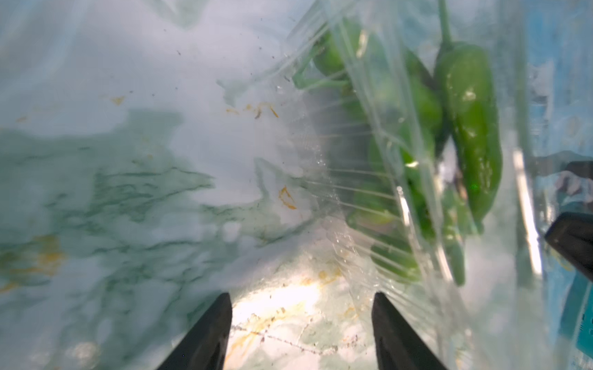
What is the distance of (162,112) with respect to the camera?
0.288 feet

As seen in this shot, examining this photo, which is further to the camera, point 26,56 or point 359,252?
point 359,252

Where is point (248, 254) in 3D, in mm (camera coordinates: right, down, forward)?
(-22, 30, 109)

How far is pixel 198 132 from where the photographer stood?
0.09 m

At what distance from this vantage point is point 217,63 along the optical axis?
3.72 inches

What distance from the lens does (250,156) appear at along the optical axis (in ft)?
0.34

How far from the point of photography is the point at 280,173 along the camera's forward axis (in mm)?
112

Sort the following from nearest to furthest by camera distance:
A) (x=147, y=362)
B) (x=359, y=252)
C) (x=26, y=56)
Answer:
1. (x=26, y=56)
2. (x=147, y=362)
3. (x=359, y=252)

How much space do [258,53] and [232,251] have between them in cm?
8.4

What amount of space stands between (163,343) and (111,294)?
2.8 centimetres

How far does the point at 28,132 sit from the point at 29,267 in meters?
0.04

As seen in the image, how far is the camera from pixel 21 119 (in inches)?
2.81

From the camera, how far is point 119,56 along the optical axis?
0.263 ft

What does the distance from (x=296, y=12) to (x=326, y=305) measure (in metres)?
0.14

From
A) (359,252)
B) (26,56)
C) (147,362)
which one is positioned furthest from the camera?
(359,252)

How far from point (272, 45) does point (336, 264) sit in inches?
4.41

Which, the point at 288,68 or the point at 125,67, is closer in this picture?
the point at 125,67

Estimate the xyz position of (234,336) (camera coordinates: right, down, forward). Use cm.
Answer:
(-2.8, 6.5, 11.0)

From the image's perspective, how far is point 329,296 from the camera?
0.14m

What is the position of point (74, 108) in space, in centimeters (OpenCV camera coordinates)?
(-7.4, -2.4, 7.6)

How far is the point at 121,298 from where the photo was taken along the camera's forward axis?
8.8 centimetres

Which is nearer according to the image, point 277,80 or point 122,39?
point 122,39

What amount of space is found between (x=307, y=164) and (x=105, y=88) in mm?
85
